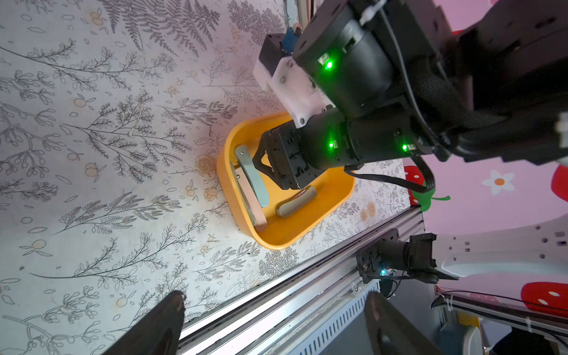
From the viewpoint of this photo, the grey knife at (296, 202) is 14 inches away.
For the spot at (61, 244) versus the pale blue fruit knife at (252, 177), closer to the camera is the spot at (61, 244).
The camera's distance to the spot at (339, 303) is greater than its distance to the spot at (284, 309) by 3 inches.
Looking through the camera, the spot at (265, 264) is about 13 inches away.
Measured from the camera, the pink knife at (255, 211) is 12 inches away.
Of the spot at (314, 165) and the spot at (385, 340), the one sitting further away is the spot at (314, 165).
The camera sees the spot at (63, 175) at a depth of 8 inches.
